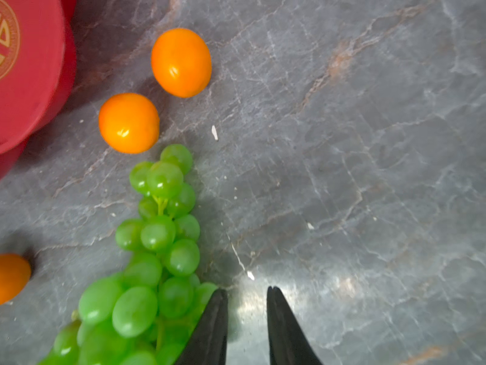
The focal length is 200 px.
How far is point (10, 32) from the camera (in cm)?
14.8
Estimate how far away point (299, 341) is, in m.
0.06
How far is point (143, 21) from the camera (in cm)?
13.7
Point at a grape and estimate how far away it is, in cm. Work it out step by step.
Pixel: (157, 234)
Opposite edges: (151, 221), (166, 247)
Span in pixels = √((166 − 151)² + (247 − 221)²) = 30 px
Actual span ≈ 1.5 cm
Depth = focal length × actual span / span in pixels = 200 × 1.5 / 30 = 10.0 cm
